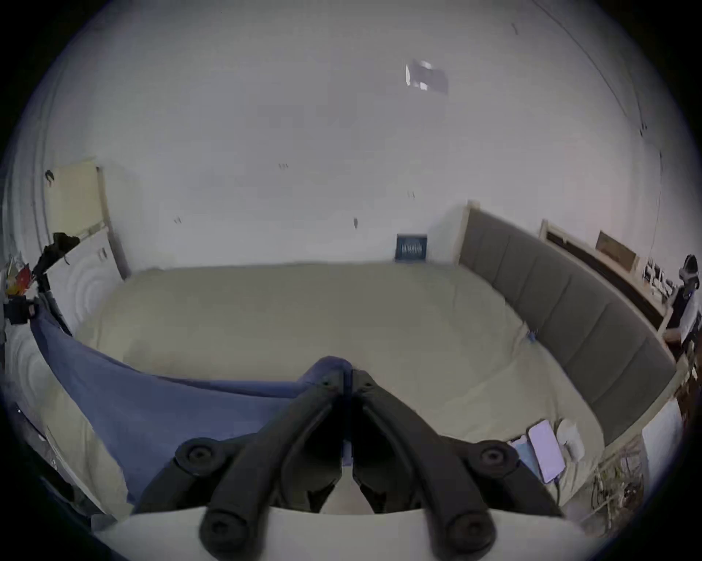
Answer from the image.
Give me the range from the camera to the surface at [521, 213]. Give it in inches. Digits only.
40.5
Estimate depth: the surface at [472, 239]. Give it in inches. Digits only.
38.0
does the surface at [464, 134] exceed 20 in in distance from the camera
yes
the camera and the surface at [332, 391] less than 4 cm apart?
no
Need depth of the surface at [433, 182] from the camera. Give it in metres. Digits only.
0.925
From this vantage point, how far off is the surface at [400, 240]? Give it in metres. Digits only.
1.060
